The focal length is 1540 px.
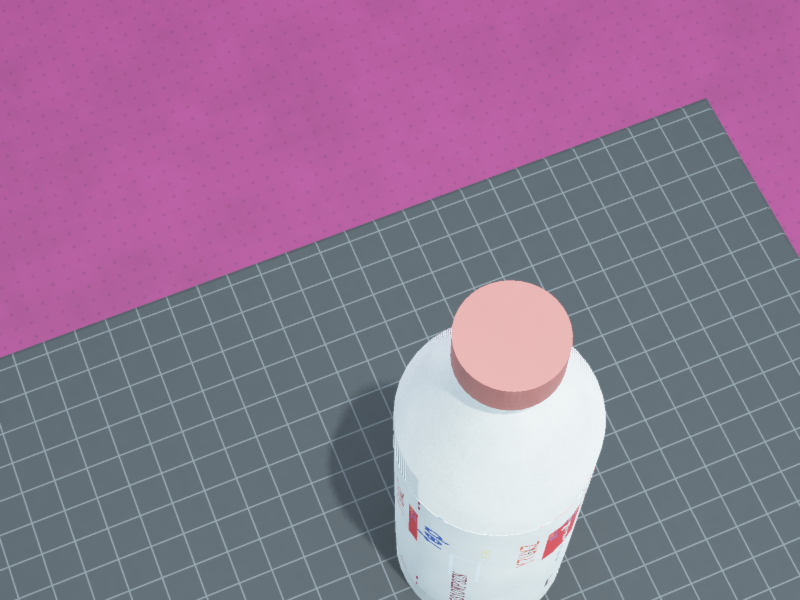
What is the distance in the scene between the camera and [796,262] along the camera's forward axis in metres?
0.594

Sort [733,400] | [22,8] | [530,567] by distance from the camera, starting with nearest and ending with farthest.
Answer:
[530,567]
[733,400]
[22,8]

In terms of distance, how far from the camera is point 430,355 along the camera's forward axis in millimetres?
422

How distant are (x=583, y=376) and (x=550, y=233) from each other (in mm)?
185

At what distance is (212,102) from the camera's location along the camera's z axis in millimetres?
1374

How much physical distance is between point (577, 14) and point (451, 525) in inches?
40.84

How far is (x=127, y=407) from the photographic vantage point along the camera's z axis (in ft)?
1.870

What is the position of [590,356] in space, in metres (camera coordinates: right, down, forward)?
(0.071, 0.021, 0.578)

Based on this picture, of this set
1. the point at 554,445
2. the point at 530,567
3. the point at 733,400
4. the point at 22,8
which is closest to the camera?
the point at 554,445

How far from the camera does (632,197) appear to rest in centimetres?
60.6

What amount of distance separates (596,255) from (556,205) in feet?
0.086

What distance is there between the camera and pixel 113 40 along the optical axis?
1.401m

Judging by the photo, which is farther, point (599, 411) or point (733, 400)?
point (733, 400)

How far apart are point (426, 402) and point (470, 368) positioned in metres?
0.039

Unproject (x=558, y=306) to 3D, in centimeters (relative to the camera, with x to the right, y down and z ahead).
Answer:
(4.0, 0.2, 38.4)

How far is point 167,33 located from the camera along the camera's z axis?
1.404 metres

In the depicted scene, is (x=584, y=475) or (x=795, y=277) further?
(x=795, y=277)

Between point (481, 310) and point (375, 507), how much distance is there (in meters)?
0.187

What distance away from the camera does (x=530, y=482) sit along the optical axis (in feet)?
1.351

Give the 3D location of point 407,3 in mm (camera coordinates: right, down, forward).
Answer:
(7, -273, 1417)

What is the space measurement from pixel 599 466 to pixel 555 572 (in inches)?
2.04

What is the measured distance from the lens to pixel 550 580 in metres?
0.525
